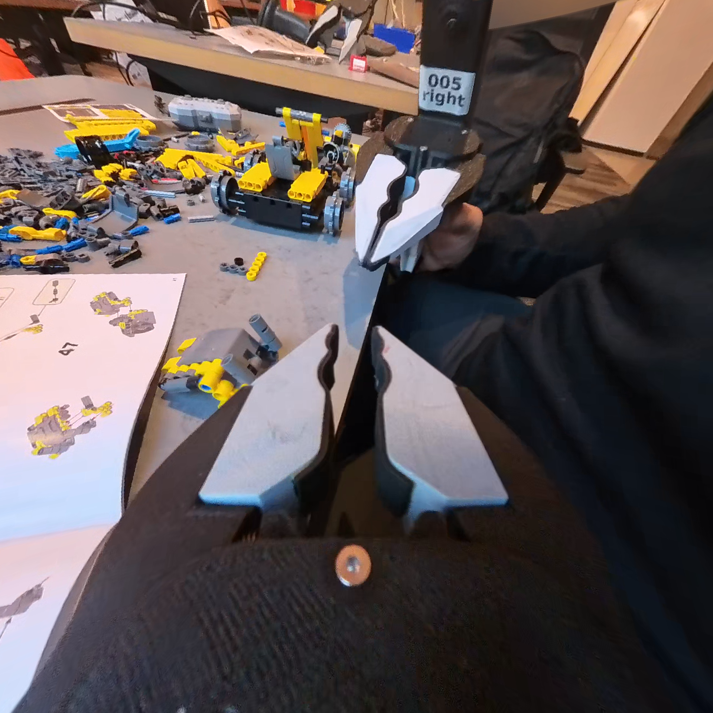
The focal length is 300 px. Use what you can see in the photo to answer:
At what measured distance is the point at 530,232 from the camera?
0.274m

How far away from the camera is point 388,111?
0.622 m

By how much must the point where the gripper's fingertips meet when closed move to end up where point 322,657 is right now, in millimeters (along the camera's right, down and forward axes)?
(-4, 56, -112)

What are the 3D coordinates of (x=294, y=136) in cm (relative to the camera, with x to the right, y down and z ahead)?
(-7.0, -24.9, 33.9)

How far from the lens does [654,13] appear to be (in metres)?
3.516

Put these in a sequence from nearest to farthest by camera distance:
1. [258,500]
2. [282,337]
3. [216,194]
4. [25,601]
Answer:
[258,500] → [25,601] → [282,337] → [216,194]

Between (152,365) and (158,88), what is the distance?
947 millimetres

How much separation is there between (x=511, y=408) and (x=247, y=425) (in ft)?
0.528

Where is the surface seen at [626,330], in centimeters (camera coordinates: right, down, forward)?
(12.1, -1.2, 13.3)

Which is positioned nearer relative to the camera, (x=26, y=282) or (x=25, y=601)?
(x=25, y=601)

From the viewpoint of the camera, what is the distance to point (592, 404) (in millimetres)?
136

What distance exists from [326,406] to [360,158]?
0.685 feet

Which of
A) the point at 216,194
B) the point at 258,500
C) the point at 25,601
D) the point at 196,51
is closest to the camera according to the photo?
the point at 258,500

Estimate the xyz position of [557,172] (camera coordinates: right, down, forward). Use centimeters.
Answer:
(69.5, -63.7, 103.3)

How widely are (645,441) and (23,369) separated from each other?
0.291m

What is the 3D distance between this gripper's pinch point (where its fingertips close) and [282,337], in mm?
75

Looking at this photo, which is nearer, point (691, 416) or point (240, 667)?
point (240, 667)

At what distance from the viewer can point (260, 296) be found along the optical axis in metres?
0.234

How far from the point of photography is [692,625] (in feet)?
0.344

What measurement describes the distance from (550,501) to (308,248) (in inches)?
11.04

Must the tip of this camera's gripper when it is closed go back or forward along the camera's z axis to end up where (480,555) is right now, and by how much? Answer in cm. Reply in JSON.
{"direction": "back", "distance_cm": 10.1}

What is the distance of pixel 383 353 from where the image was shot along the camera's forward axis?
0.362 ft

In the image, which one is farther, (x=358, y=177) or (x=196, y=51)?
(x=196, y=51)

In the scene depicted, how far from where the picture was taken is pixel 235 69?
0.580m

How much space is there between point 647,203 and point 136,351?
0.943 feet

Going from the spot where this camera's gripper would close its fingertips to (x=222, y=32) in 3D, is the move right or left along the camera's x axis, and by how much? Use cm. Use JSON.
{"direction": "left", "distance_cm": 26.9}

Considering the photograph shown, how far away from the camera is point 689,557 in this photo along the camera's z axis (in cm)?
10.7
